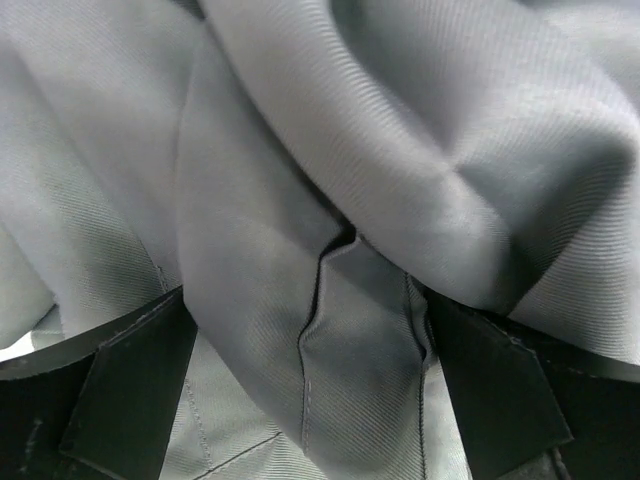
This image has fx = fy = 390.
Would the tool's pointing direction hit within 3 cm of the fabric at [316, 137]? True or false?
False
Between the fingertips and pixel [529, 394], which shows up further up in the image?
The fingertips
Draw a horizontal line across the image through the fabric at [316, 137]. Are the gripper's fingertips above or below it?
Below
